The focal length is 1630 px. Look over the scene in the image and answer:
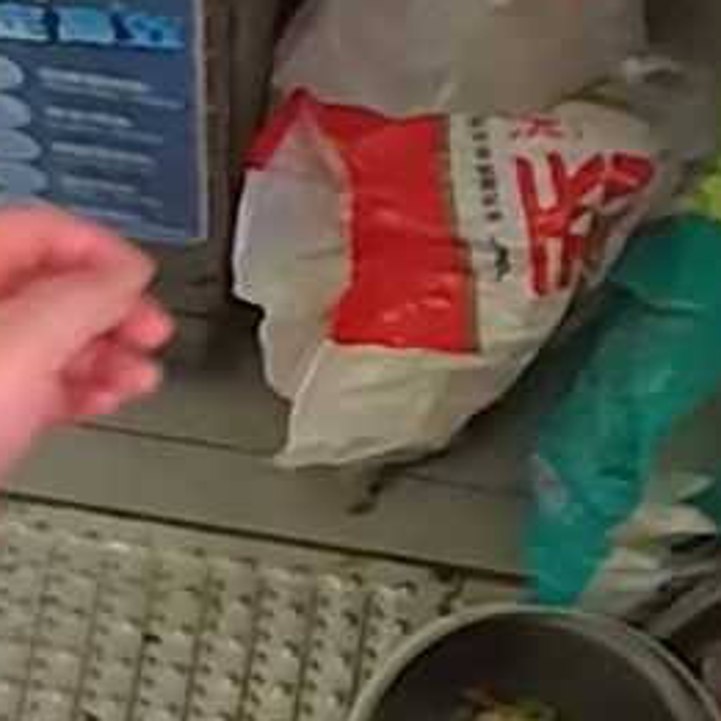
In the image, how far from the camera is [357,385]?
1.046 m

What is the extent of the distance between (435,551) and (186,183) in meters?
0.535

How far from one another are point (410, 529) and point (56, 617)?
304 mm

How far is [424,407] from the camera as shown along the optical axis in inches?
41.53

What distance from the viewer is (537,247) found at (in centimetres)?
102.6

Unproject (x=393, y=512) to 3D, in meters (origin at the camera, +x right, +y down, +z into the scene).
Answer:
(0.028, 0.127, 1.362)

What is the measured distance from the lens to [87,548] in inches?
53.22

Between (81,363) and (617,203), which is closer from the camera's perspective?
(81,363)

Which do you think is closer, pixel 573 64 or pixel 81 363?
pixel 81 363

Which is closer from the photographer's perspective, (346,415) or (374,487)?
(346,415)

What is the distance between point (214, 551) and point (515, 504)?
257mm

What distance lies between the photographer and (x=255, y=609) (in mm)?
1334

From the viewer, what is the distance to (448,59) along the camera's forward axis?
1.184 m

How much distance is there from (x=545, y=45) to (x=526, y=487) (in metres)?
0.385

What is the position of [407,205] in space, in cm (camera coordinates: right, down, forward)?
(2.9, -9.7, 102.6)

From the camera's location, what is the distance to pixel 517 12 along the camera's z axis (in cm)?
117.0

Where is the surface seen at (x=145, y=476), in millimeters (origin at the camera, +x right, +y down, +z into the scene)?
(-184, 99, 1381)

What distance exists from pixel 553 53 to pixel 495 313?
0.728 feet

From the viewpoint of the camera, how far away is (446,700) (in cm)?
111.5

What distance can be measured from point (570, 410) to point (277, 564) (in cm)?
28.7

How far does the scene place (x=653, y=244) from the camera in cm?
119.2

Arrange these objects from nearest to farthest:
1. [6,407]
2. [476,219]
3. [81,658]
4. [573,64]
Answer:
[6,407] → [476,219] → [573,64] → [81,658]

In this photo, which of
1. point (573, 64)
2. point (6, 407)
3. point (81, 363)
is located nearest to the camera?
point (6, 407)
